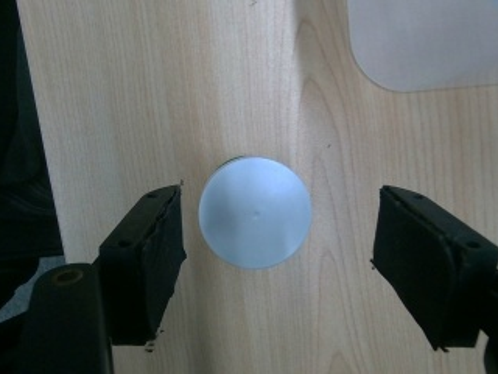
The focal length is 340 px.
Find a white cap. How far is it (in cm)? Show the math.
Pixel: (256, 209)
Endpoints: (199, 213), (310, 213)
Size in the image = 310 - 199 = 111 px
True size ~ 3.9 cm
Depth = focal length * true size / size in the image = 340 * 3.9 / 111 = 11.9 cm
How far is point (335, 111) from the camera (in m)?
0.171
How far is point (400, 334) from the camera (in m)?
0.186
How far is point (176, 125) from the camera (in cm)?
16.7
